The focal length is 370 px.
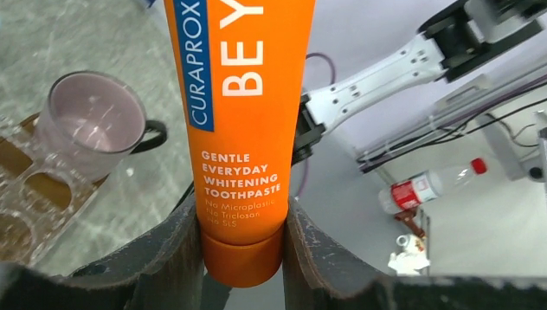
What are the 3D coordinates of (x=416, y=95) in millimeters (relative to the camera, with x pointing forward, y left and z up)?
(785, -297, 123)

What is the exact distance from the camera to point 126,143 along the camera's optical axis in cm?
37.5

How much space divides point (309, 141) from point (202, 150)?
0.41m

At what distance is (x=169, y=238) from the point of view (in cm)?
9.5

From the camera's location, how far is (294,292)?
0.08 m

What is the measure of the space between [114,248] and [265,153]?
37.5 centimetres

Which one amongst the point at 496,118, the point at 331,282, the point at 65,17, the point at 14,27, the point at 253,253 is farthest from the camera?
the point at 496,118

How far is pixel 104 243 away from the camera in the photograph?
404 mm

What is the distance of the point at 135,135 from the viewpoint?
367 millimetres

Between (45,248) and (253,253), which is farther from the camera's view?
(45,248)

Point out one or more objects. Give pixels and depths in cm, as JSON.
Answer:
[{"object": "toothpaste", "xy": [247, 79], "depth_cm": 8.3}]

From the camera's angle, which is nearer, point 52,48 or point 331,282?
point 331,282

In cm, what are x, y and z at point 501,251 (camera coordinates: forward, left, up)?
(107.9, -65.3, -27.7)

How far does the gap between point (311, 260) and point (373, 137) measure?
2.681 feet

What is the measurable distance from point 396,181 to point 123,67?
655 millimetres

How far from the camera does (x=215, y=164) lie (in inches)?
3.78

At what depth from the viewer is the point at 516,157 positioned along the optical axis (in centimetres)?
74.7

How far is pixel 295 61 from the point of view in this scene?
3.42 inches
